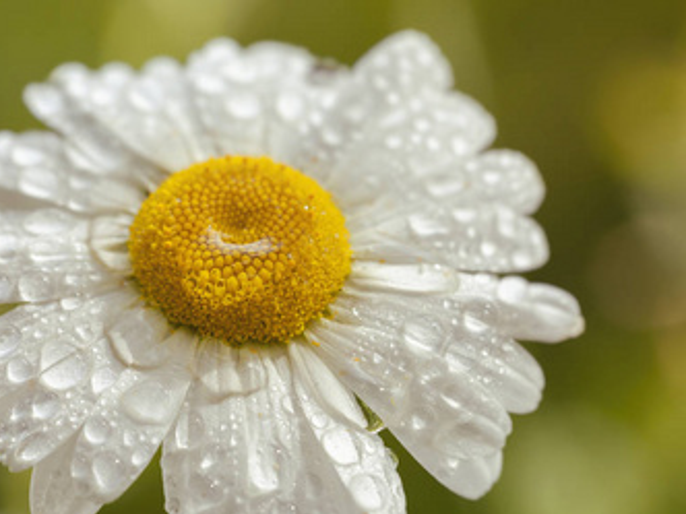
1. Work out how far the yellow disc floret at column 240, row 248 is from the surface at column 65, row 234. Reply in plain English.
Estimated: 0.5 in.
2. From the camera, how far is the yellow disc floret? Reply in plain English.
Its depth is about 3.6 in.
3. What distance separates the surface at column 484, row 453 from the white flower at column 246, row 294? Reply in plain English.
The distance is about 0.7 in.
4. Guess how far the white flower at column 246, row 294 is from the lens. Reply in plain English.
3.5 in, roughly.
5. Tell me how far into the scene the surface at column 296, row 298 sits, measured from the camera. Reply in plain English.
Approximately 3.6 in.
